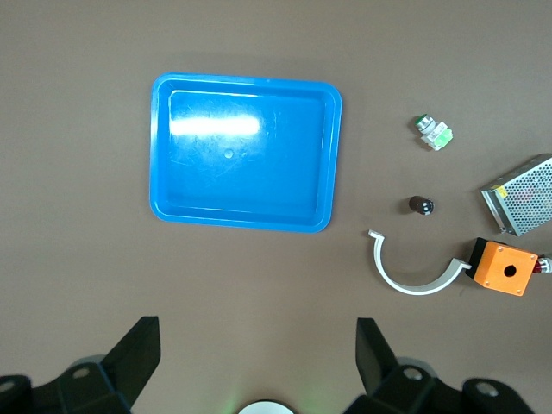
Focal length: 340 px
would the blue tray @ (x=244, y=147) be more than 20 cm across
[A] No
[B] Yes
[B]
